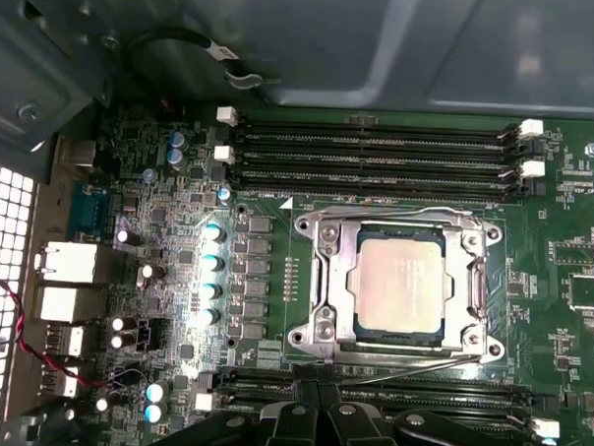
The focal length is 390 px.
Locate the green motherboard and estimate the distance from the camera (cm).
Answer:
(265, 325), 18.8 cm

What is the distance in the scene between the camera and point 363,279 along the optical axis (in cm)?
18.4

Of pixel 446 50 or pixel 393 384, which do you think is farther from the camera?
pixel 393 384

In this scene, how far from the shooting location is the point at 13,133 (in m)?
0.142

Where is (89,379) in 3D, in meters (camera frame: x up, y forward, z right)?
(-0.075, 0.181, -0.099)

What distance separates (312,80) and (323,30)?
38 mm

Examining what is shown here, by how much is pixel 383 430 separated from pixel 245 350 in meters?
0.096

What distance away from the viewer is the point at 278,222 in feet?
0.649

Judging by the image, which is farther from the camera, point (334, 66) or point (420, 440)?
point (334, 66)

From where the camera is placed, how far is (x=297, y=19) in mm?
149

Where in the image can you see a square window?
(337,285)

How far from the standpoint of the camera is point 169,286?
194 mm

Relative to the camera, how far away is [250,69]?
0.184 meters

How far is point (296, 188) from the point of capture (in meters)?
0.199

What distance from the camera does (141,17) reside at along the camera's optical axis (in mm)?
147

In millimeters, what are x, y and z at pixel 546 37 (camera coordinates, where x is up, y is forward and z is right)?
(69, 147, 93)

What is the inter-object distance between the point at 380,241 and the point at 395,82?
0.246 ft

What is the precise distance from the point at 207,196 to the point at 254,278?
4.8 cm

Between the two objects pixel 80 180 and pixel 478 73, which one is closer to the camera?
pixel 478 73
